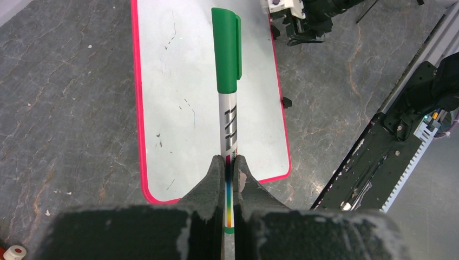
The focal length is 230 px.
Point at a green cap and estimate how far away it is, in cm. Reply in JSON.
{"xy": [225, 19], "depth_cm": 11.1}
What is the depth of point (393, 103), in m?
0.52
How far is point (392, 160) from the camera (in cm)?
50.0
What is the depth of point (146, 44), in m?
0.27
